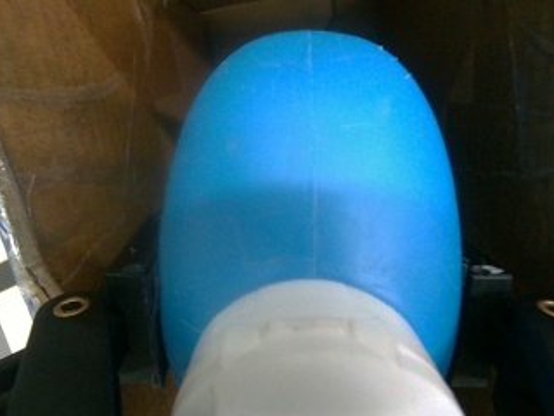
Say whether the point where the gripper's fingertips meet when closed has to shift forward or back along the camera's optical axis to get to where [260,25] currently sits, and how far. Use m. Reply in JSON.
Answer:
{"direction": "forward", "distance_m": 0.083}

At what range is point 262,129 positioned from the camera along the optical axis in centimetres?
7.2

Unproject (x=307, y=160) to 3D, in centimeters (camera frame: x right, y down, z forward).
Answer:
(0.5, -0.9, 7.1)

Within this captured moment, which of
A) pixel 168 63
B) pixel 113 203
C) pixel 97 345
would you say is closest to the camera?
pixel 97 345

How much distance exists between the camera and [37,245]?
65 millimetres

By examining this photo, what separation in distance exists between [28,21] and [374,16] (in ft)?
0.564

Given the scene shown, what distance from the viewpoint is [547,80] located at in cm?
7.2

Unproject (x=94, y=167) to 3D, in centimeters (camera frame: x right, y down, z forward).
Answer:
(-4.3, -0.9, 8.5)

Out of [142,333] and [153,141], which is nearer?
[142,333]

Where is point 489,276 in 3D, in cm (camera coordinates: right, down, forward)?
(4.3, 1.4, 7.9)

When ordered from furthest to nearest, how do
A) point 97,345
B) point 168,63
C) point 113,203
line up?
point 168,63, point 113,203, point 97,345

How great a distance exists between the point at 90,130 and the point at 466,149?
3.58 inches

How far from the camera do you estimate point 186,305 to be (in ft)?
0.245

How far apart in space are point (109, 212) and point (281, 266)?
0.123 ft

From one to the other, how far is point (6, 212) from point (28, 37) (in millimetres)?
34

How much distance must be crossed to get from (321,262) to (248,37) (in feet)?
0.543

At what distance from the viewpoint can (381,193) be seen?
0.236 ft

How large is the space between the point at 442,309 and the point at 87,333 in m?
0.066

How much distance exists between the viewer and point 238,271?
72 mm

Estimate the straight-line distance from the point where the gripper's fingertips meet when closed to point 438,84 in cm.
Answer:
6.8

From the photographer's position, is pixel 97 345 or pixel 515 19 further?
pixel 515 19

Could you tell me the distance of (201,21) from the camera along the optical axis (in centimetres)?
17.9

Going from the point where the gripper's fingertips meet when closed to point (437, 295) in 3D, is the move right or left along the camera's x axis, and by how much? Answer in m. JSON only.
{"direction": "right", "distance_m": 0.030}

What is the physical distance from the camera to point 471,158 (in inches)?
3.36

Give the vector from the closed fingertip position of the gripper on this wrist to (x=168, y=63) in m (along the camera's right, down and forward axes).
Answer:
(-0.041, -0.060, 0.019)

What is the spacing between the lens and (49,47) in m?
0.073

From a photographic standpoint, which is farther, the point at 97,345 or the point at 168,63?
the point at 168,63
